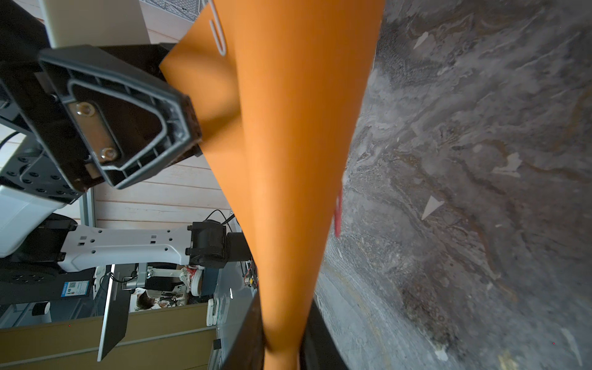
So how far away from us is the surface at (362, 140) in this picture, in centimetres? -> 23.1
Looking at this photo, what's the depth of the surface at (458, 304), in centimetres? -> 13.8
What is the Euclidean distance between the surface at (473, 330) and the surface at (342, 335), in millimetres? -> 134
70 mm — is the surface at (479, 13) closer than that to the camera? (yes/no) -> No
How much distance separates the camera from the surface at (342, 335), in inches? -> 9.1
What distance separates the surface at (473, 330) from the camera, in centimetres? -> 13.0
